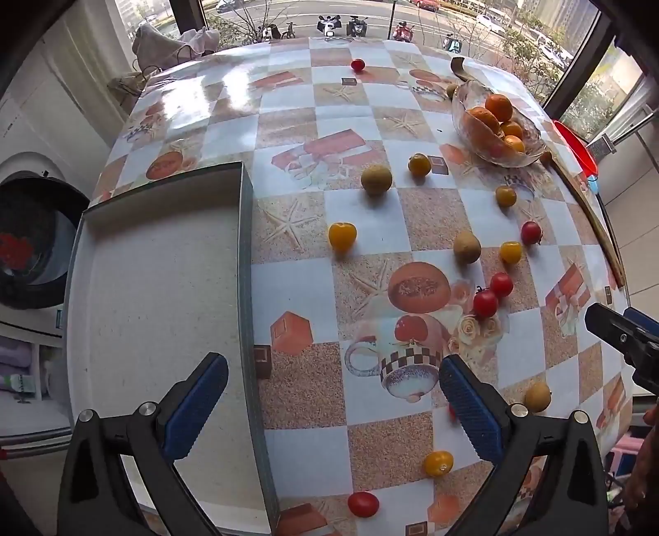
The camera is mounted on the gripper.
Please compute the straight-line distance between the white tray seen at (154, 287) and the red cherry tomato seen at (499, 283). About 29.3 centimeters.
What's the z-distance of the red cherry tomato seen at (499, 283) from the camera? About 17.7 centimeters.
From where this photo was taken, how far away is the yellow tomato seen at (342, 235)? About 18.5 centimeters.
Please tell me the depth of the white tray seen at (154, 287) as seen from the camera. About 18.3 centimeters.
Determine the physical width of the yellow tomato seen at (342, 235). About 2.1 centimeters.
